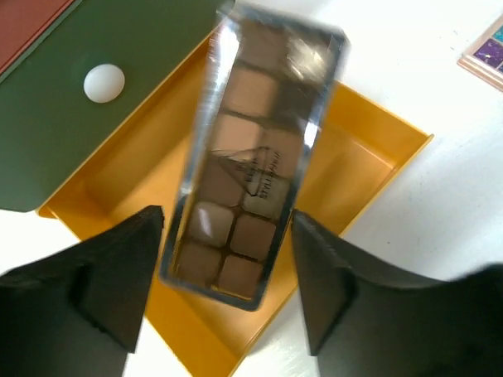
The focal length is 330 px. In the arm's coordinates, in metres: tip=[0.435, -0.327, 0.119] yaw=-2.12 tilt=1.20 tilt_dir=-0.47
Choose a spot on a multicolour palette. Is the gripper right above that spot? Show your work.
Multicolour palette: pixel (481, 58)
Going straight down, the gripper lands at: (224, 217)
Error right in the image ≈ 0.168 m
Error up in the image ≈ 0.128 m
Image right, in the arm's axes = (cos(yaw), sin(yaw)) = (cos(-2.12), sin(-2.12)) = (-0.522, -0.853)
Image up, in the arm's axes = (-sin(yaw), cos(yaw)) = (0.853, -0.522)
Move = error right · image right + error up · image up = 0.168 · (-0.522, -0.853) + 0.128 · (0.853, -0.522) = (0.021, -0.210) m
New position = tip + move = (0.435, -0.327) + (0.021, -0.210) = (0.456, -0.537) m
Length of the move = √(0.021² + (-0.210)²) = 0.211 m
Lined up (within 0.02 m)? 0.211 ≥ 0.02, so no
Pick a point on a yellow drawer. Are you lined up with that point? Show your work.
Yellow drawer: pixel (365, 144)
Going straight down, the gripper lands at: (224, 217)
Error right in the image ≈ 0.081 m
Error up in the image ≈ 0.068 m
Image right, in the arm's axes = (cos(yaw), sin(yaw)) = (cos(-2.12), sin(-2.12)) = (-0.522, -0.853)
Image up, in the arm's axes = (-sin(yaw), cos(yaw)) = (0.853, -0.522)
Move = error right · image right + error up · image up = 0.081 · (-0.522, -0.853) + 0.068 · (0.853, -0.522) = (0.016, -0.105) m
New position = tip + move = (0.435, -0.327) + (0.016, -0.105) = (0.451, -0.432) m
Length of the move = √(0.016² + (-0.105)²) = 0.106 m
Lined up (within 0.02 m)? 0.106 ≥ 0.02, so no
